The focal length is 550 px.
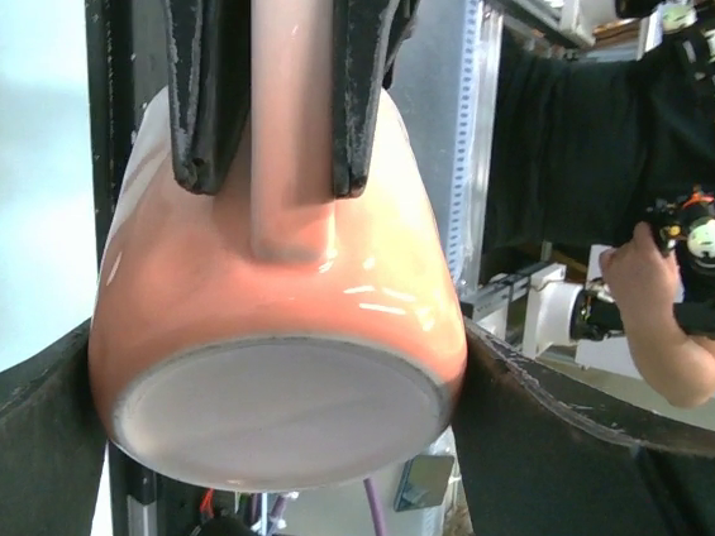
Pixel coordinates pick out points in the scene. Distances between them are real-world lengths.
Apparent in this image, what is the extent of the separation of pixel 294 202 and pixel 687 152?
1071 millimetres

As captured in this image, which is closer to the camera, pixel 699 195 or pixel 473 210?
pixel 473 210

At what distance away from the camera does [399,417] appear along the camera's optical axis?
0.376ft

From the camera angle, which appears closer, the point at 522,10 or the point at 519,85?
the point at 522,10

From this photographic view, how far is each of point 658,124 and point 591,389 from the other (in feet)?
3.454

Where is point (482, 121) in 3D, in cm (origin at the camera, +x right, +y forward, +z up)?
(16.7, 76.1, 19.9)

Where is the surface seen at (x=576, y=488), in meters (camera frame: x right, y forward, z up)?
(0.032, 0.086, -0.033)

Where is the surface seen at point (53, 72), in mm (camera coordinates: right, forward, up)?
(-162, 271, 105)

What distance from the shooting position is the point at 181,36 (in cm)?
8.5

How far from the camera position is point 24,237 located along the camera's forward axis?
0.890 feet

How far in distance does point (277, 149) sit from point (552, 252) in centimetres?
121.8

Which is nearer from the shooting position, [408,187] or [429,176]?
[408,187]

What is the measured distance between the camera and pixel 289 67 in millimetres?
86

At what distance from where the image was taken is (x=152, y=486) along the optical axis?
36.7 cm

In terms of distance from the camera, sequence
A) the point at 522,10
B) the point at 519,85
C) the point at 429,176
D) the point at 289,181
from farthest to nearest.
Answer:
the point at 519,85
the point at 522,10
the point at 429,176
the point at 289,181

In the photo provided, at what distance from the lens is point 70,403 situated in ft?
0.338

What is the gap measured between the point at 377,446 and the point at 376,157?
0.210 feet

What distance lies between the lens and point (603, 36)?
994 mm

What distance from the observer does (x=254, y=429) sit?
111 mm

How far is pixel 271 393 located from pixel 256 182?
0.041m

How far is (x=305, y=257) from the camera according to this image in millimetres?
91

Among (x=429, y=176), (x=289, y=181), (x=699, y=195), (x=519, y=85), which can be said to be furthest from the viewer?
(x=519, y=85)

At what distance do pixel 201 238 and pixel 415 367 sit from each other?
0.046 metres
